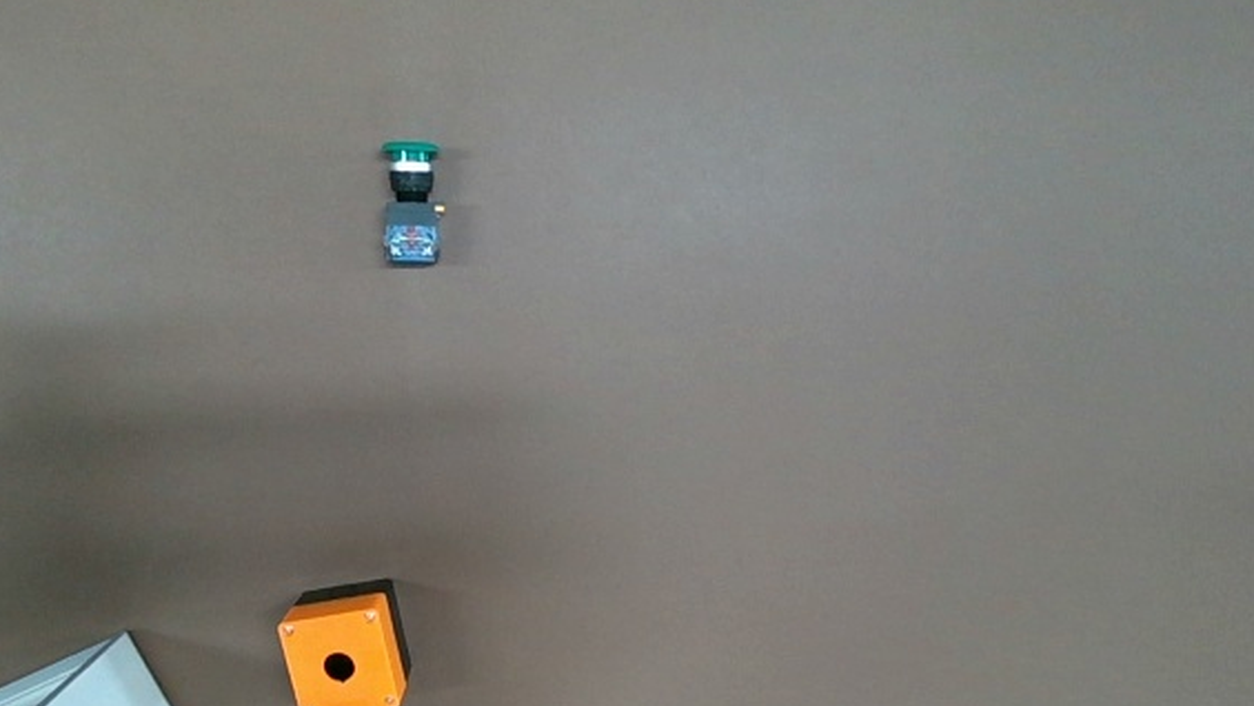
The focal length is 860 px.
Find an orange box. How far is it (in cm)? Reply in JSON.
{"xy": [342, 636], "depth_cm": 60.3}
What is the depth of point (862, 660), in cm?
68.3
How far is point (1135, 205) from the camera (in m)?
0.605
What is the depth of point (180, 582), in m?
0.658
